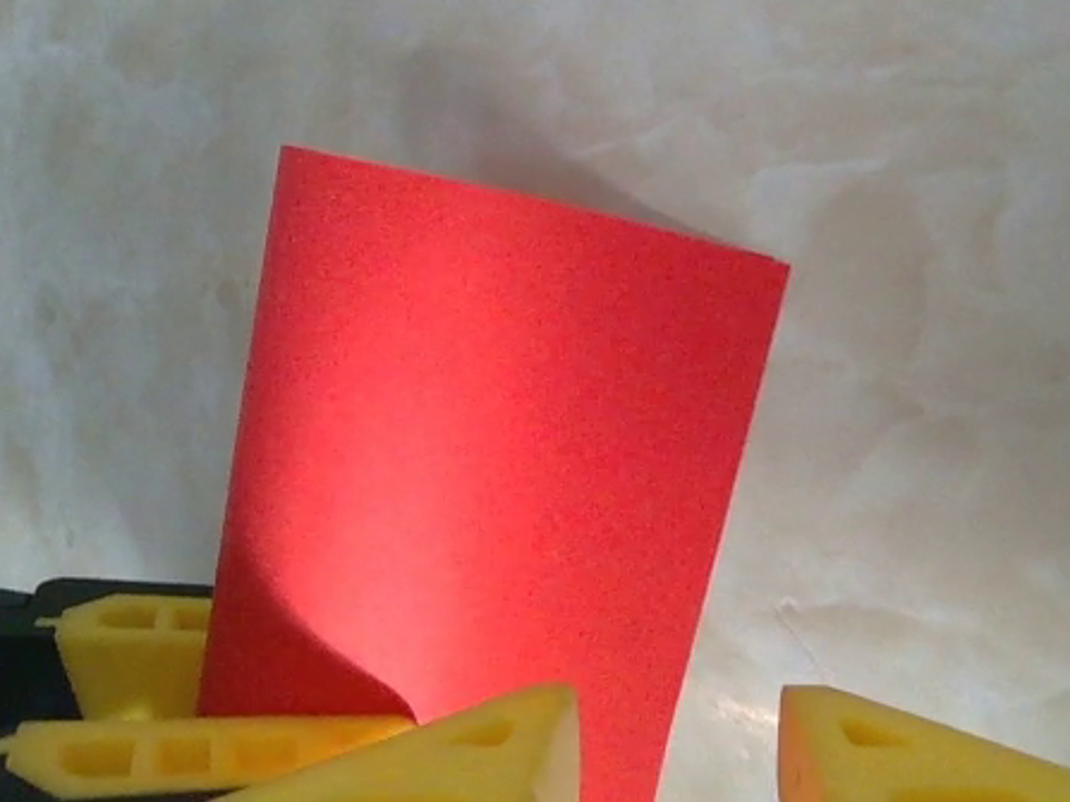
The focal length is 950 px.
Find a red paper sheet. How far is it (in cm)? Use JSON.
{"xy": [501, 384], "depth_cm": 14.7}
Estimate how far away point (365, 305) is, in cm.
14.7
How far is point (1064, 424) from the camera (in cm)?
12.0
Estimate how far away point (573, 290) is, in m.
0.146
